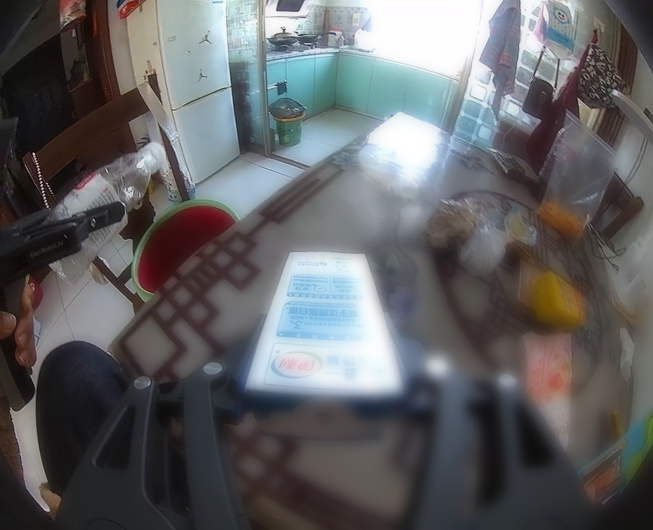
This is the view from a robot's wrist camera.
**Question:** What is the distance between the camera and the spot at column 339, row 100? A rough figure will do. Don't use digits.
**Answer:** Two hundred fifty-five centimetres

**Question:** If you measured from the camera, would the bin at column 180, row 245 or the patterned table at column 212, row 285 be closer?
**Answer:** The patterned table

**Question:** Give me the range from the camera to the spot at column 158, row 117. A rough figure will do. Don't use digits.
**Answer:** Forty-seven centimetres

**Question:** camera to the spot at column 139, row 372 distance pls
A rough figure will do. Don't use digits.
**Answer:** Nineteen centimetres

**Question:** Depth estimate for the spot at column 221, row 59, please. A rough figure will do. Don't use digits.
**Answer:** One hundred fifteen centimetres

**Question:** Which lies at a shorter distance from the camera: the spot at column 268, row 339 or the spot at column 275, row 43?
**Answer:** The spot at column 268, row 339

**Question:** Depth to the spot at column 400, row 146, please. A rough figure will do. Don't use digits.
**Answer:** Fifty-two centimetres

